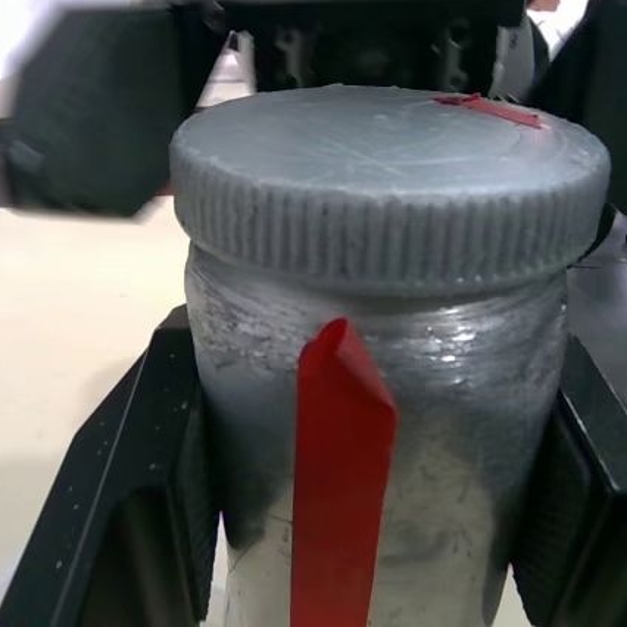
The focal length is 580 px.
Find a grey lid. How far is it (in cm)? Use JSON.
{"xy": [364, 189], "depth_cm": 5.3}
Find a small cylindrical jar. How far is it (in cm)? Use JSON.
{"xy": [492, 215], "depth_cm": 5.3}
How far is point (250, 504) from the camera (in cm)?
6.9
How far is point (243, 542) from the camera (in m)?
0.073
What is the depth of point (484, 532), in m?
0.066
